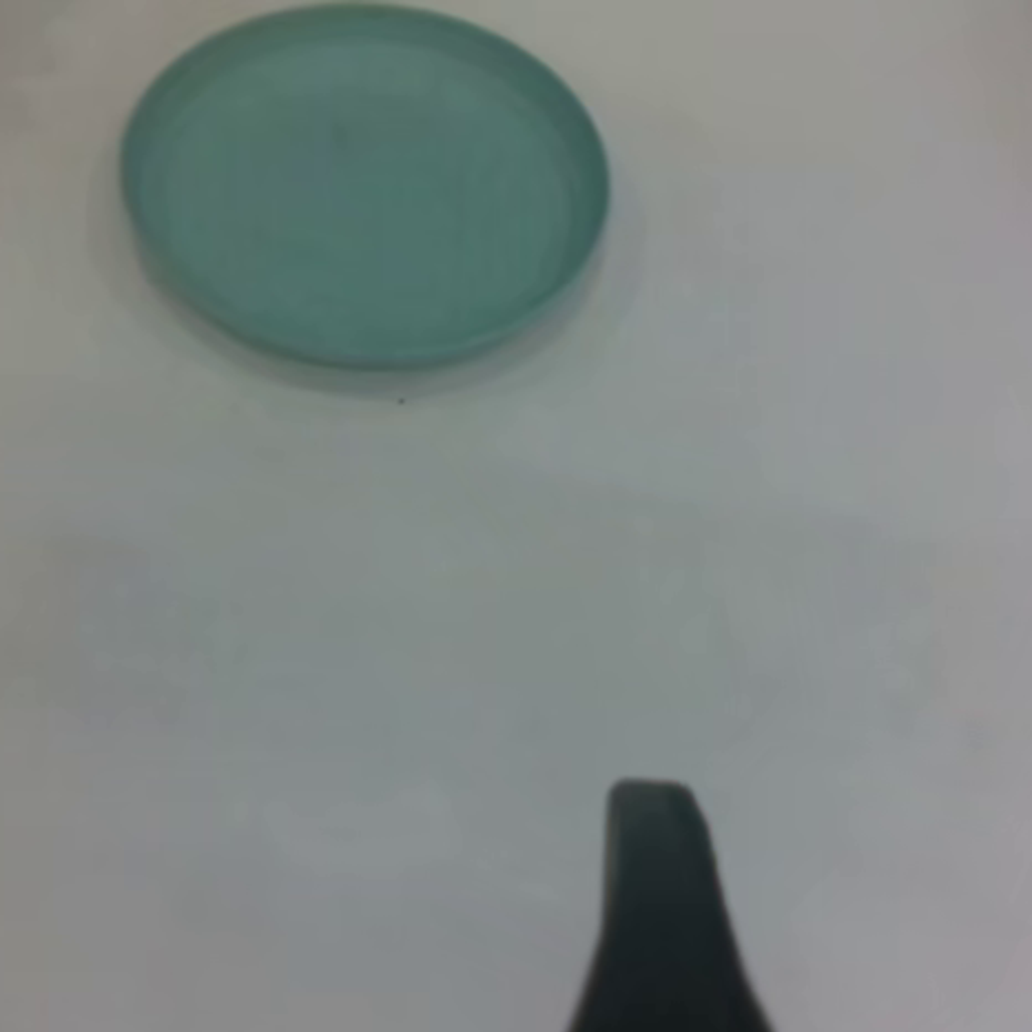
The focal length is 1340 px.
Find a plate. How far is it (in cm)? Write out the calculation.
Position in the image: (366, 182)
Endpoints: (122, 187), (607, 187)
Span in the image = 607 − 122 = 485 px
Physical span ≈ 20.4 cm
Distance from the camera = focal length × physical span / span in the image = 1340 × 20.4 / 485 = 56.4 cm
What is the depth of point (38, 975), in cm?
41.1
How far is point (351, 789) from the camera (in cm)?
44.6
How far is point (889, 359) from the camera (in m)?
0.554
